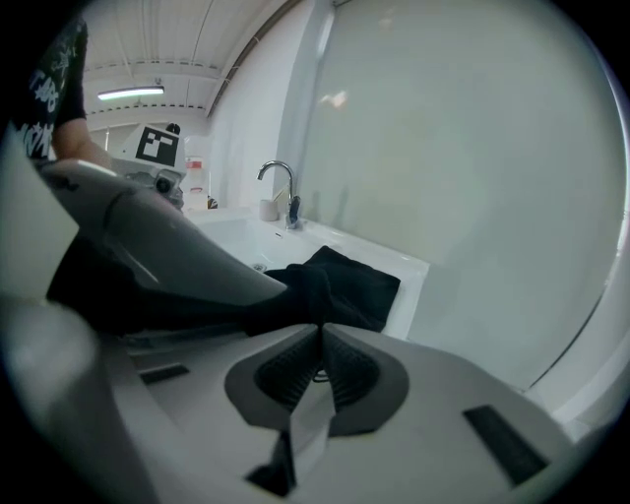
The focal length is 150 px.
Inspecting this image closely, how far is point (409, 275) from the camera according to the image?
1.171 ft

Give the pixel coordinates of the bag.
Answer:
[353, 285]

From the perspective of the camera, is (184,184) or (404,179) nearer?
(404,179)

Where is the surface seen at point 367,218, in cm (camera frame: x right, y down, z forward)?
(19.7, -12.5, 56.4)

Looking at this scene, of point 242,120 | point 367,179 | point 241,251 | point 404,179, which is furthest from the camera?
point 242,120

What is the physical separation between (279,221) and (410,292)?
585 mm

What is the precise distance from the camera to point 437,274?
16.54 inches

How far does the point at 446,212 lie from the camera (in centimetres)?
37.5

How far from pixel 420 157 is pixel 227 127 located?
5.280ft

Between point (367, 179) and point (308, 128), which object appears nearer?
point (367, 179)

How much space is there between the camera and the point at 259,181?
823 millimetres

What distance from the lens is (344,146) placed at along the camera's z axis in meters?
0.567

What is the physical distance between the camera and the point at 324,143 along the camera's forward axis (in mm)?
631

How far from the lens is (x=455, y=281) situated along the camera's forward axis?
38.3cm

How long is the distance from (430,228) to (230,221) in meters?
0.819

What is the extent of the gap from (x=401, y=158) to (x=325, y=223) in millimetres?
422

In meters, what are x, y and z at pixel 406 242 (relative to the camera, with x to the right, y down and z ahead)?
(0.313, -0.025, 0.482)

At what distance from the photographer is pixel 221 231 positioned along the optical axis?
0.623 meters
